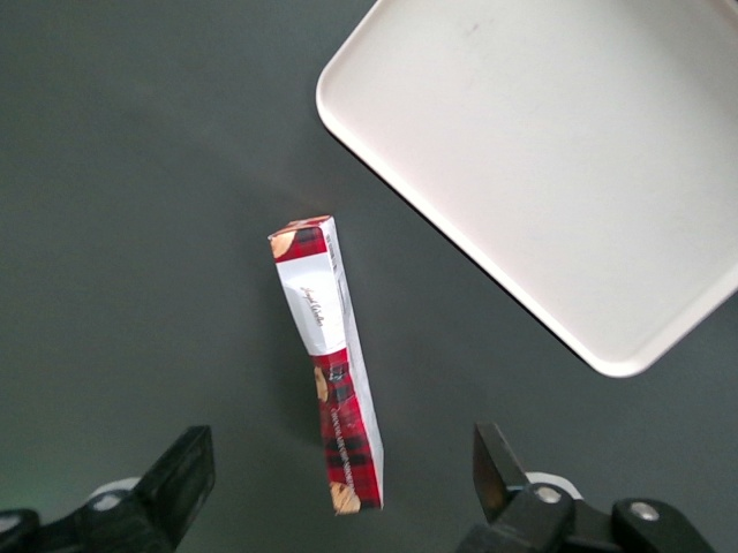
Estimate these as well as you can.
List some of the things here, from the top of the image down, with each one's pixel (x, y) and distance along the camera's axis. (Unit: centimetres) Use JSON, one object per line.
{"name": "white plastic tray", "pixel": [582, 153], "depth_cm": 39.2}
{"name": "red plaid cookie box", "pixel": [309, 266], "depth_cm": 34.2}

